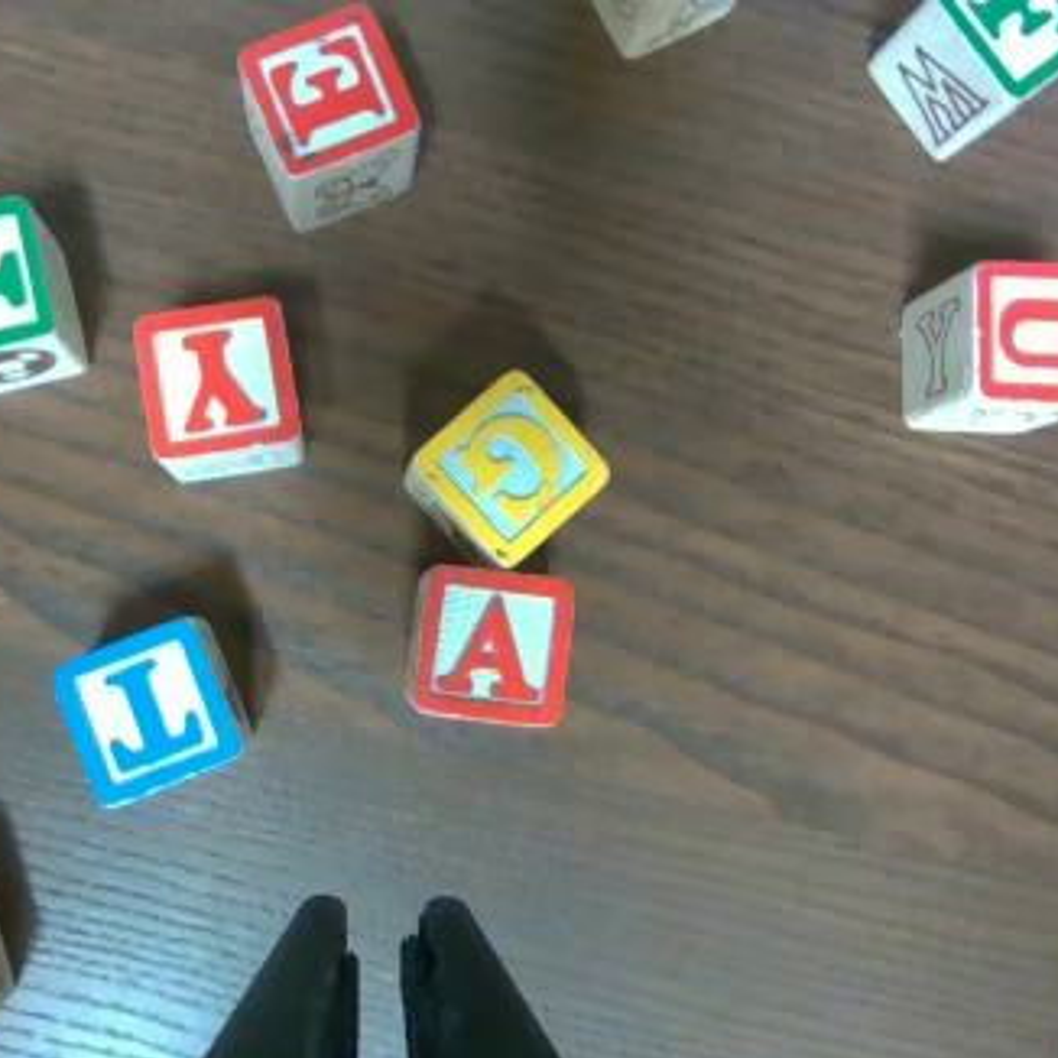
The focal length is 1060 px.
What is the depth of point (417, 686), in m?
0.212
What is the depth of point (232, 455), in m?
0.217
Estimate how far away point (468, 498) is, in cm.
21.3
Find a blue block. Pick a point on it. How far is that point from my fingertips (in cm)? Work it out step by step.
Where the fingertips would meet: pixel (363, 959), depth ≈ 9.5 cm
Blue block: pixel (144, 705), depth ≈ 20.9 cm
Ahead = object depth - fingertip depth = 20.9 - 9.5 = 11.4 cm
Right of the fingertips ≈ -4.5 cm
Down from the fingertips ≈ -1.0 cm
Straight-line distance = √(ahead² + right² + down²) = √(11.4² + (-4.5)² + (-1.0)²) = 12.3 cm
